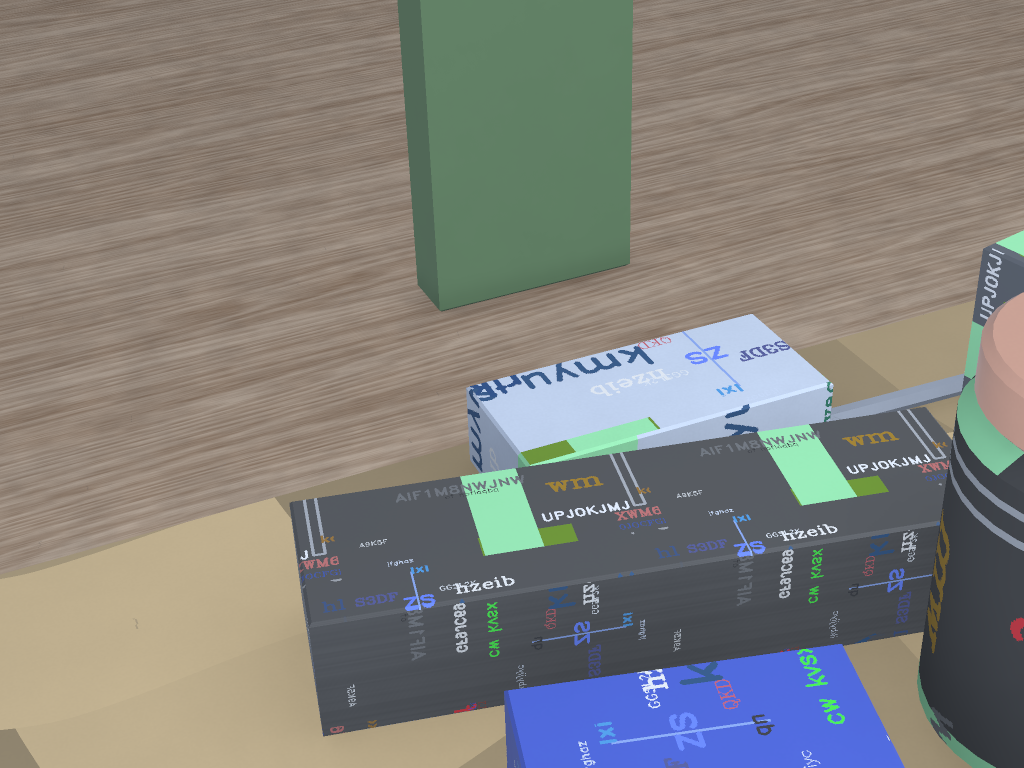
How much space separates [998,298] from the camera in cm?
40.7

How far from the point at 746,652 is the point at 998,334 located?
0.108 m

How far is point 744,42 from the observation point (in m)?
2.610

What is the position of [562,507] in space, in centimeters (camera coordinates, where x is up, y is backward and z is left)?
(-3.0, -38.3, -1.2)

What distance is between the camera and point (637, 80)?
2.484m

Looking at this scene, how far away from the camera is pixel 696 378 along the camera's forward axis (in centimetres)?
44.6

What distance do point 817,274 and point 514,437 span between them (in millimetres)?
1565

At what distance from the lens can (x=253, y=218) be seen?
211.2 centimetres

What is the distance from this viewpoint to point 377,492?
0.391 m

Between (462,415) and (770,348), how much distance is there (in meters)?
1.244

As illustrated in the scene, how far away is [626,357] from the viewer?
45.7cm

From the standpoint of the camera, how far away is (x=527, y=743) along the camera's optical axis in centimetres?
32.7

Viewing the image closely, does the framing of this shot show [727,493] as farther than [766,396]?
No

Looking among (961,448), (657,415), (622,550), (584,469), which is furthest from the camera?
(657,415)

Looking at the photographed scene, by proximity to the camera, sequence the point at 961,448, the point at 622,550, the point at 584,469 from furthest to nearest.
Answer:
the point at 584,469
the point at 622,550
the point at 961,448

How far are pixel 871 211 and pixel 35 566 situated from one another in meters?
1.779

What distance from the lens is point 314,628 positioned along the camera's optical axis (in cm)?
35.0

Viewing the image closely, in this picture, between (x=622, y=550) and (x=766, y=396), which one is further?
(x=766, y=396)

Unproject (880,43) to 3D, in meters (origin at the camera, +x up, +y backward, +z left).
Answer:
(0.563, -2.587, -0.609)

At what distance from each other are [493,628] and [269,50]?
94.51 inches

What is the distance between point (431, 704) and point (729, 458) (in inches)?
3.85

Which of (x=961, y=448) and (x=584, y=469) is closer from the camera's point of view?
(x=961, y=448)

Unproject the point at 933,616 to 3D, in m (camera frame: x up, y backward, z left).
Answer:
(-0.052, -0.350, -0.094)
